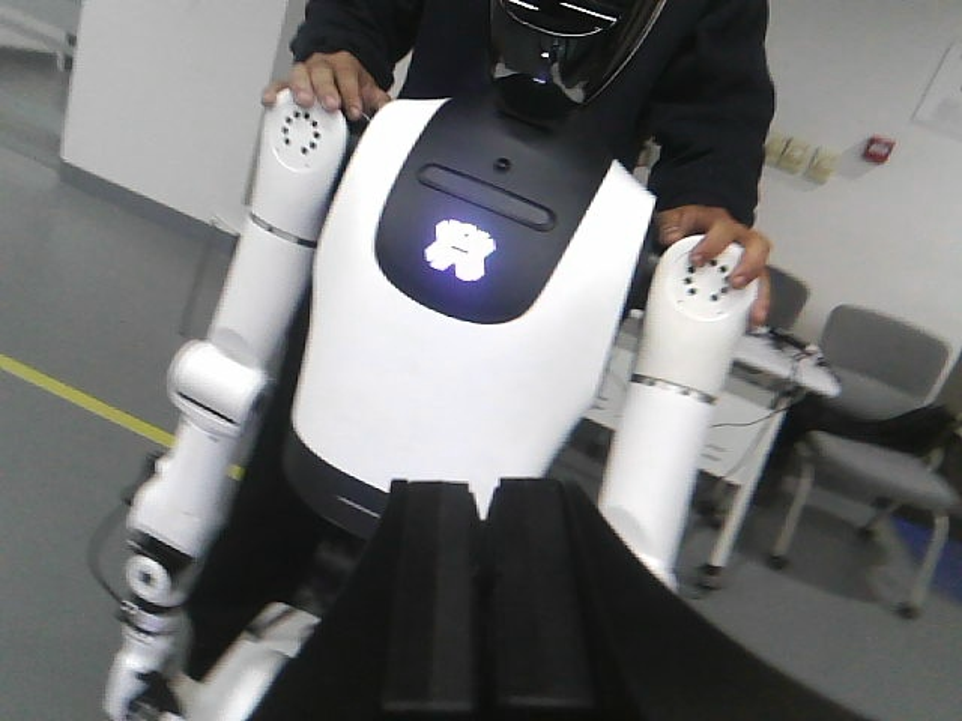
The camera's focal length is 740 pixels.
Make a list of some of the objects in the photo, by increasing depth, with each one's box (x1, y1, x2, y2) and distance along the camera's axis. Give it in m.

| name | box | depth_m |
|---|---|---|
| gray chair | [770, 305, 959, 617] | 2.822 |
| red alarm box | [863, 135, 896, 164] | 3.040 |

